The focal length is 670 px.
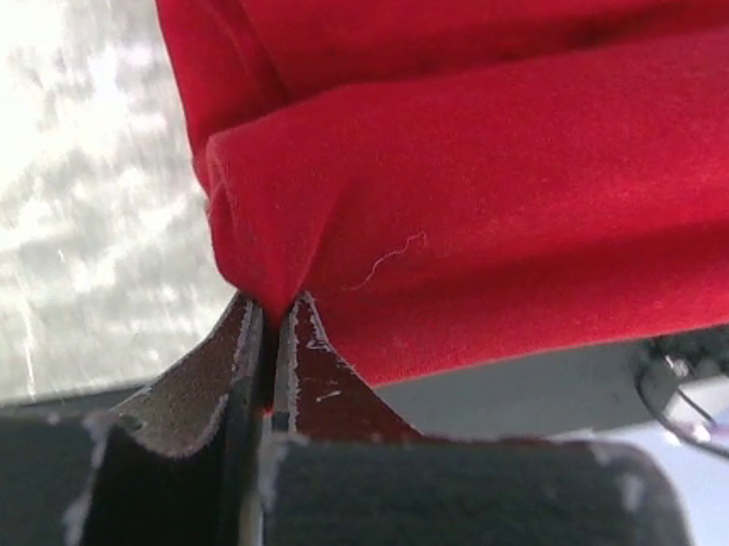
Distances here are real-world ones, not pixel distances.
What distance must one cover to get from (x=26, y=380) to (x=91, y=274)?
65mm

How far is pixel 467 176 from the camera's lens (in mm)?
160

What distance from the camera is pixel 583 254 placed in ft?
0.56

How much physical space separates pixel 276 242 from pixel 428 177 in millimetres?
42

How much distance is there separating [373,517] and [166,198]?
0.838ft

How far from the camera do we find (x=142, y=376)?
324 millimetres

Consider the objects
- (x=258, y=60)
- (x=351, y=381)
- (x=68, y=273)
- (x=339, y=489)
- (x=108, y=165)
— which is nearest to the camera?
(x=339, y=489)

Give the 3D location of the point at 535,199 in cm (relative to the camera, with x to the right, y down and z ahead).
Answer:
(4.1, -1.8, 16.2)

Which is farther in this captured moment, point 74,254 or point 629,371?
point 629,371

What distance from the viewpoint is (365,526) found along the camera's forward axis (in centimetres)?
3.2

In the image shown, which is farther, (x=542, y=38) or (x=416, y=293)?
(x=542, y=38)

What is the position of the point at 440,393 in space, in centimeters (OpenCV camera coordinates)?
(4.6, 7.4, 42.4)

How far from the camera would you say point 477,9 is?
250mm

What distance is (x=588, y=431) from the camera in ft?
1.71

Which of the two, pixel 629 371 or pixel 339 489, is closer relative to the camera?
pixel 339 489

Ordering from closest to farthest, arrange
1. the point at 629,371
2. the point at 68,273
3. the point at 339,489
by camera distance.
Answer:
the point at 339,489 < the point at 68,273 < the point at 629,371

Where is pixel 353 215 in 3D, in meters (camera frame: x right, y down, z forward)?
(-0.003, -0.013, 0.148)

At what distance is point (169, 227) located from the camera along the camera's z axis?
10.97 inches

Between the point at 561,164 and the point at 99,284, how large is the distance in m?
0.20

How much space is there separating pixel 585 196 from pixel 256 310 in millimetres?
88

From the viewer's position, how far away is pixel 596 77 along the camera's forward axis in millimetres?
187

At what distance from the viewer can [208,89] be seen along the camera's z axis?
0.23m

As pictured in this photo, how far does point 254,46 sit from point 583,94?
111 mm
